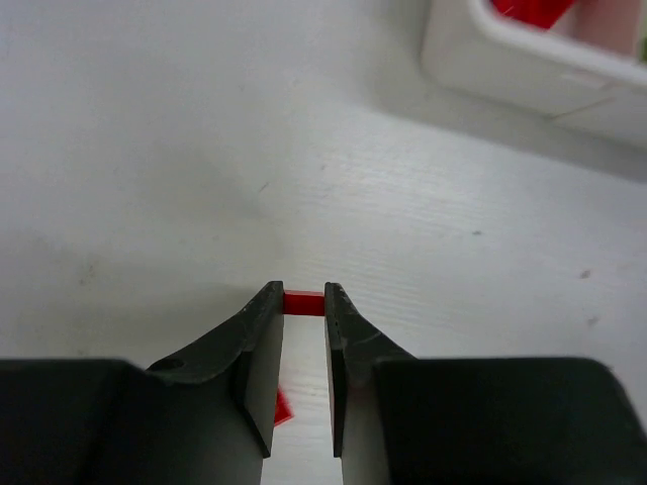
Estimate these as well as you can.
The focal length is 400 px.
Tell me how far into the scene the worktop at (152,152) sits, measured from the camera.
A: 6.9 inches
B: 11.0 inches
A
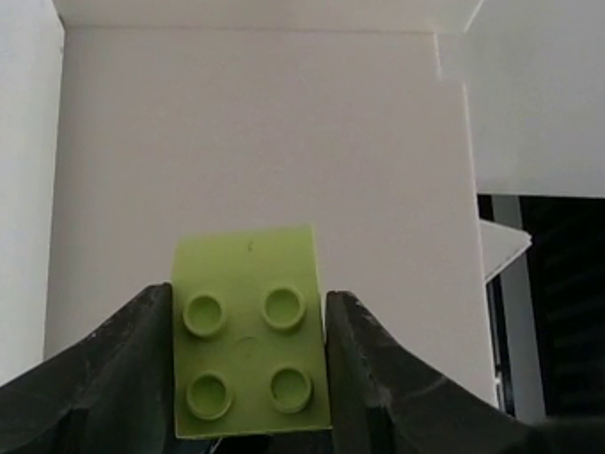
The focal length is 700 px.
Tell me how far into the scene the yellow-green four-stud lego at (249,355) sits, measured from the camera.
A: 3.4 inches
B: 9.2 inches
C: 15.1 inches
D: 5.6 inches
D
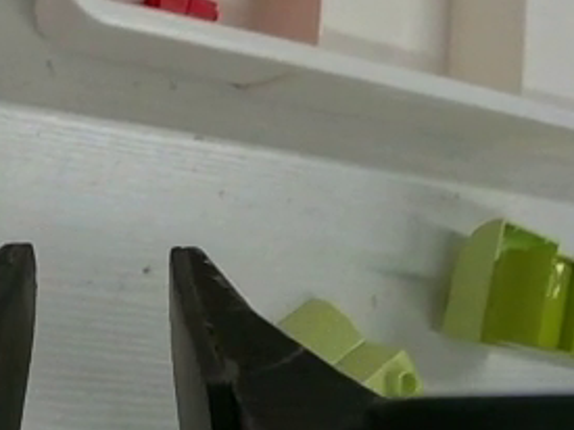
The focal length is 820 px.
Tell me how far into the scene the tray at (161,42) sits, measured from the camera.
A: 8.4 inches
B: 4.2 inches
A
